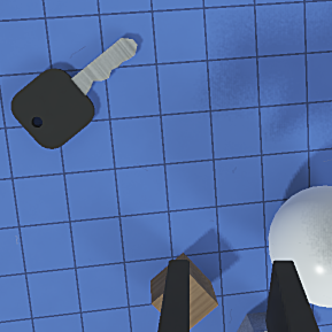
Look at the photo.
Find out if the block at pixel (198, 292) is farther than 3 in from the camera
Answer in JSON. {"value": true}
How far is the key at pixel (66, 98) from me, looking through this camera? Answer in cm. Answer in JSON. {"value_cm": 16.2}
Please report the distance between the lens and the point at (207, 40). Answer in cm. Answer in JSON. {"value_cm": 16.4}
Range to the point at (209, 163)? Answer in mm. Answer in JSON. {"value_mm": 175}
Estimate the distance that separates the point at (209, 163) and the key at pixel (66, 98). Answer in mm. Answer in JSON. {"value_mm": 60}
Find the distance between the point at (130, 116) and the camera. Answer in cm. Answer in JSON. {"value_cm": 16.9}
